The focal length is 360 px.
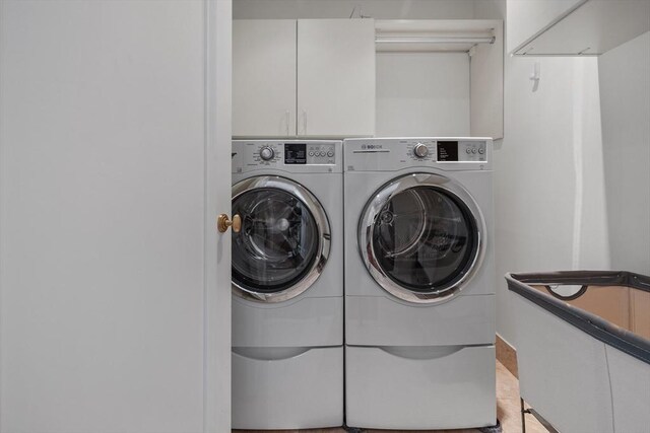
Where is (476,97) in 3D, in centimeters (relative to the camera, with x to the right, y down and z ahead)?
(106, -83, 254)

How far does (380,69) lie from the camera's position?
2.67 m

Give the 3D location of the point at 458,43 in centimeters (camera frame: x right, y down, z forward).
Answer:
(88, -115, 240)

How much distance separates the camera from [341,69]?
2250mm

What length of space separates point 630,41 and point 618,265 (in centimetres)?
78

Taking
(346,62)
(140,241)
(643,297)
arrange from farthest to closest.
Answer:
(346,62)
(643,297)
(140,241)

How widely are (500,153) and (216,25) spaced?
1935 millimetres

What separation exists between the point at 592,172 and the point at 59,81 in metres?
1.74

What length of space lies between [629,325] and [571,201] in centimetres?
64

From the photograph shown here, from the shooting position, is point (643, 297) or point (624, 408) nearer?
point (624, 408)

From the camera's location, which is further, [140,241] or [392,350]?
[392,350]

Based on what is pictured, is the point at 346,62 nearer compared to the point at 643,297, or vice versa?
the point at 643,297

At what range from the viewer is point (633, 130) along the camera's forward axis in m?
1.24

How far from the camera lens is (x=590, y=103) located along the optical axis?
1.47 metres

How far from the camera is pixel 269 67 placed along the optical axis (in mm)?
2258

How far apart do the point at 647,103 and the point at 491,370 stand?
3.78 feet

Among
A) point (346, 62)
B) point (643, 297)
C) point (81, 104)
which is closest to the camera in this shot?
point (81, 104)

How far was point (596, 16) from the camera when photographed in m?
1.02

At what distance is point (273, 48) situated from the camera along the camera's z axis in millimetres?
2256

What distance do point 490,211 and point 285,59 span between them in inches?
59.5

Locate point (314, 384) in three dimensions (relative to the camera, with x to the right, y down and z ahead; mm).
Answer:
(-46, 734, 1582)

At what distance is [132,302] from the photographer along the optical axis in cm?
57

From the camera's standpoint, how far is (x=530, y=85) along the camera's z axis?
6.30ft
